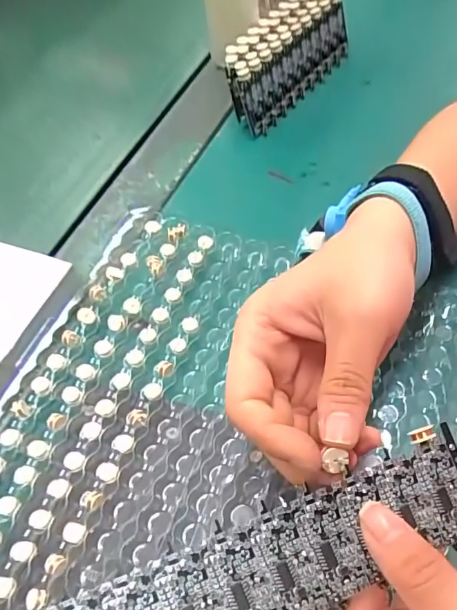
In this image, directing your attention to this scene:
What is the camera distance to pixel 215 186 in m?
0.416

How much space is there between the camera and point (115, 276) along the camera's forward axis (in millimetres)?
341

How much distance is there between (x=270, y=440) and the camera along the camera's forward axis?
150mm

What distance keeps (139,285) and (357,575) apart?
257mm

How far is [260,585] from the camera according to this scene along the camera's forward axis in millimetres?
123

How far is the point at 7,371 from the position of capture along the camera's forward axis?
300mm

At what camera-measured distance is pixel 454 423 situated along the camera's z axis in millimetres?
241

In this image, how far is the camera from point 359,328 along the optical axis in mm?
164

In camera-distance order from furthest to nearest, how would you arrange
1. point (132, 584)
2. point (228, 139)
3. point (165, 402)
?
point (228, 139), point (165, 402), point (132, 584)

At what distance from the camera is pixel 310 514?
133 millimetres

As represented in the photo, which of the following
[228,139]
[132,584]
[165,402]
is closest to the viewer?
[132,584]

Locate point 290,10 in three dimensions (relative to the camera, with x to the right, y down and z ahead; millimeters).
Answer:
(64, -238, 477)

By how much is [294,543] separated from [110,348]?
0.207 m

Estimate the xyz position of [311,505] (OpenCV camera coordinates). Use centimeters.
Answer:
(2.7, 6.7, 13.4)

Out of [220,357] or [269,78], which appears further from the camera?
[269,78]

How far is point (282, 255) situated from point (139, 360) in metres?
0.126

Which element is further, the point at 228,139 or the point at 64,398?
the point at 228,139

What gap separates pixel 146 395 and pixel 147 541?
3.52 inches

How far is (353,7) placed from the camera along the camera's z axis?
0.505 m

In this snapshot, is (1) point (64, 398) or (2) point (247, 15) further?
(2) point (247, 15)

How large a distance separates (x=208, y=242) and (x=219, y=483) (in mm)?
181

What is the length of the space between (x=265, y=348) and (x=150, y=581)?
9.2 cm

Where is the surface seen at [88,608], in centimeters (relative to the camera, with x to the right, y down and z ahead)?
(-4.3, 9.0, 12.2)
